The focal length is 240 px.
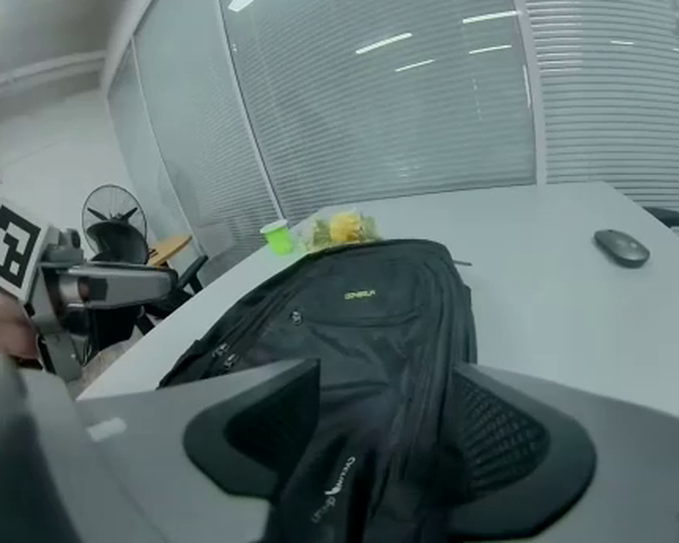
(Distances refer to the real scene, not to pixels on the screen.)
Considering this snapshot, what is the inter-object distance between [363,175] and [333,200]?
0.182 m

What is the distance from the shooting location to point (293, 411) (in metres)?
0.079

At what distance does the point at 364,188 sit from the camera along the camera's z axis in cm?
84.4

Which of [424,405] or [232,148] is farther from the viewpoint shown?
[232,148]

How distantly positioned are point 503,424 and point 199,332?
18.57 inches

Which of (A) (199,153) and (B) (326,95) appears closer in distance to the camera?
(B) (326,95)

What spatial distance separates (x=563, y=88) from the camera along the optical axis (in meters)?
0.344

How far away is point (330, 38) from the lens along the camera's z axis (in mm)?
590

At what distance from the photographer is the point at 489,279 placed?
0.935 feet

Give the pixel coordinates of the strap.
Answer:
(333, 466)

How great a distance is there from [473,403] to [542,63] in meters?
0.794

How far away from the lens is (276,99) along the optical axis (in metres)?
0.821

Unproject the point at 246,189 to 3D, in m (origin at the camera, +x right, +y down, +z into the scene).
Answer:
(-0.496, -0.418, 1.192)

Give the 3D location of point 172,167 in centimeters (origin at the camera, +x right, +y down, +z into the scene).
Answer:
(-123.7, -71.3, 150.2)

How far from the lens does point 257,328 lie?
0.315m

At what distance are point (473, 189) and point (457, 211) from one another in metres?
0.195

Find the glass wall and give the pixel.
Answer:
(602, 24)

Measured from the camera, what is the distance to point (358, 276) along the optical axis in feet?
1.004

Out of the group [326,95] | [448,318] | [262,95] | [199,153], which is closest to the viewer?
[448,318]
